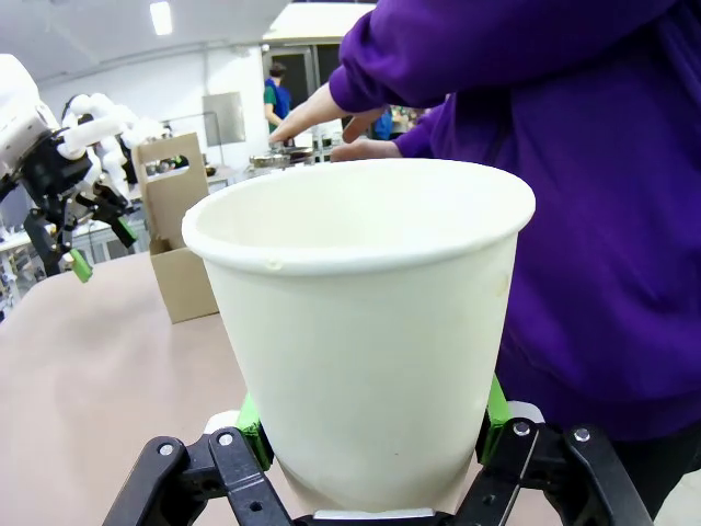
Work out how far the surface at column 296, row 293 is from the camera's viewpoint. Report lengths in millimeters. About 67 millimeters.
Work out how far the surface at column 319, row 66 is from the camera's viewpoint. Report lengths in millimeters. About 5841 millimeters.
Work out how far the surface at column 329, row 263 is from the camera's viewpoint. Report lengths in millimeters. About 62 millimeters.
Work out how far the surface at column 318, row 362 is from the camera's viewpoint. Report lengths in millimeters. About 73 millimeters.
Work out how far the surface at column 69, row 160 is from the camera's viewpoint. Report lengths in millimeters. About 352 millimeters.
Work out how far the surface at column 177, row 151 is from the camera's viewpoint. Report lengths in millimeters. About 476 millimeters.
